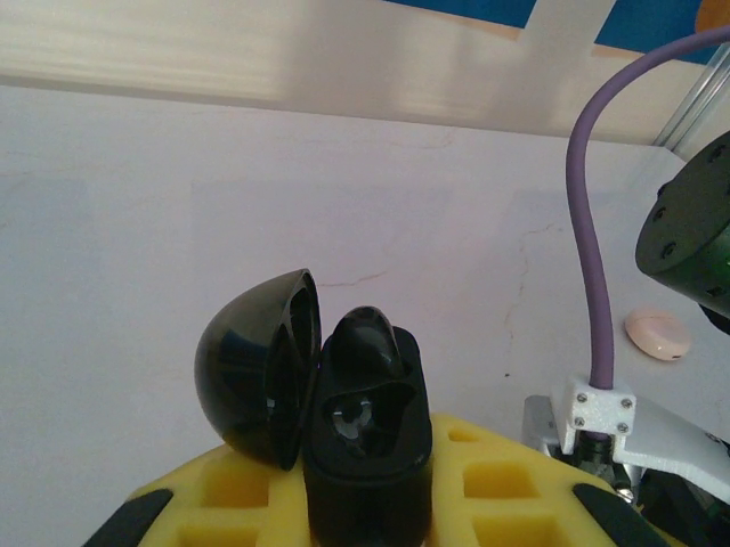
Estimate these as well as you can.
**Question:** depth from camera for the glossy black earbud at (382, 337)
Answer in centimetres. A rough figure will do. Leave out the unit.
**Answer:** 8

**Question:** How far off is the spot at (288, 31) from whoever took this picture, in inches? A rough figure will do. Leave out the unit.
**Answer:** 20

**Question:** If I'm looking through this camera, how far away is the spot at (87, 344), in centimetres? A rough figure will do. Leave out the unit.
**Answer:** 25

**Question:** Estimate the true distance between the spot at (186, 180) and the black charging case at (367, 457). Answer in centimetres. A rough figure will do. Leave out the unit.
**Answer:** 37

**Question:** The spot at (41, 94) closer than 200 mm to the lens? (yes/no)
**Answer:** No.

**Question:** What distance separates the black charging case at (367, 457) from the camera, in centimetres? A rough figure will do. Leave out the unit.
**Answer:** 7

